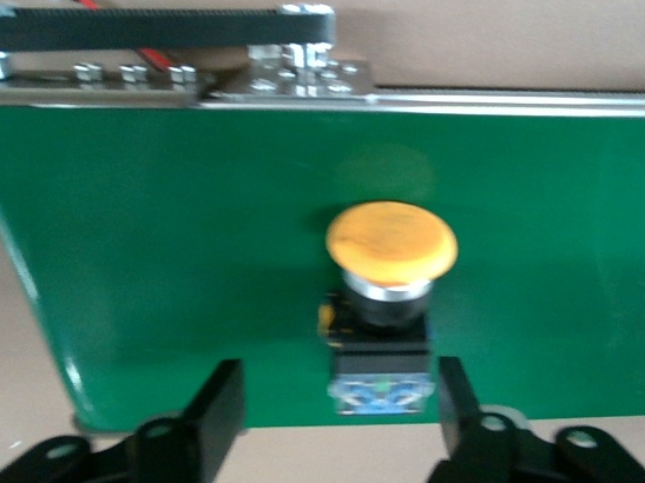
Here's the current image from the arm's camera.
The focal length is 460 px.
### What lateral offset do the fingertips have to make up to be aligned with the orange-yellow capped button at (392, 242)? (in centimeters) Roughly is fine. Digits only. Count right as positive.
2

